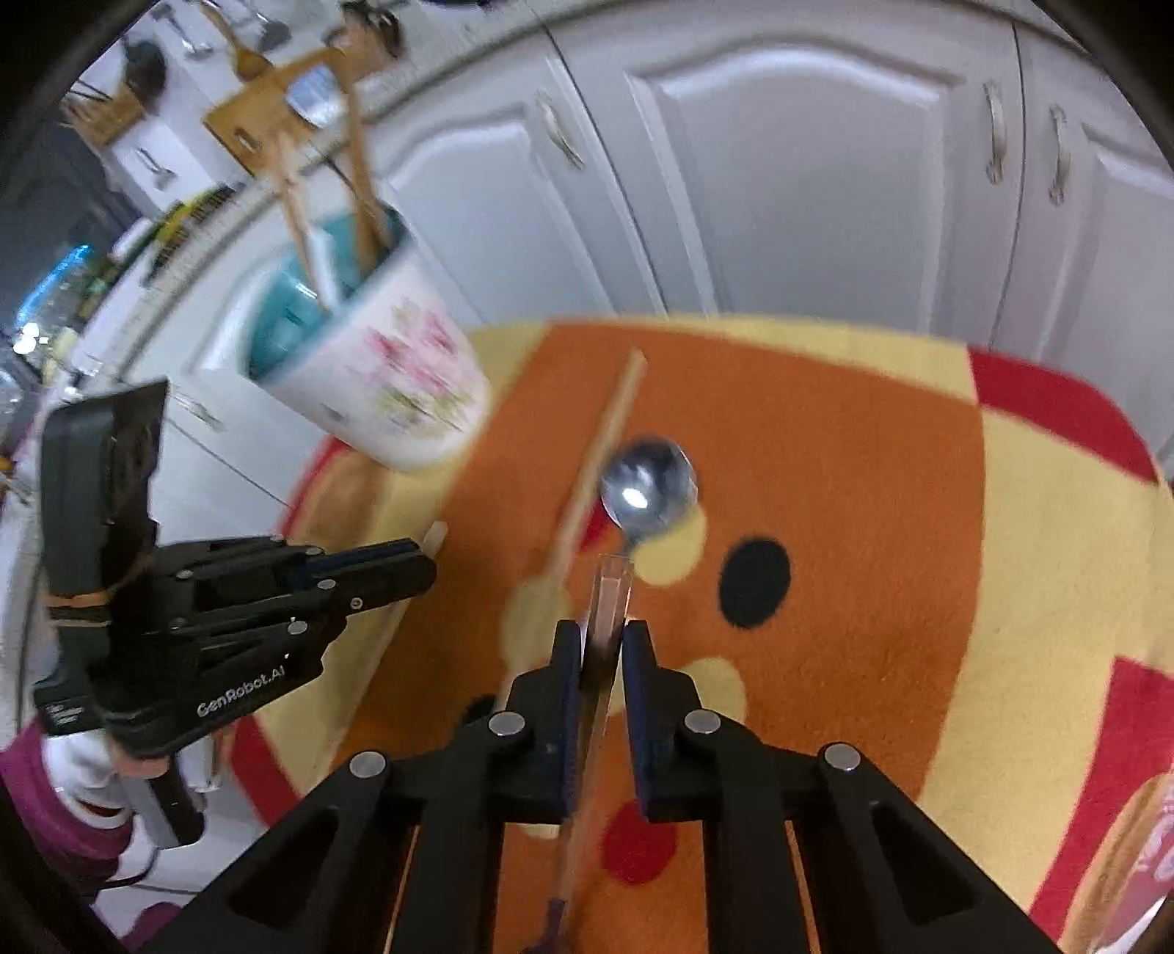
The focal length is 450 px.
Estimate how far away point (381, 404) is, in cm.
20.8
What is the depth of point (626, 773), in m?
0.146
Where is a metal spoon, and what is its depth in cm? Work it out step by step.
Position in the image: (650, 481)
Edges: (608, 513), (689, 460)
Apparent size = √((689 − 608)² + (513 − 460)²) = 97 px
Physical size ≈ 3.9 cm
Distance = focal length × physical size / apparent size = 450 × 3.9 / 97 = 18.1 cm
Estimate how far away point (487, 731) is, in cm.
7.6
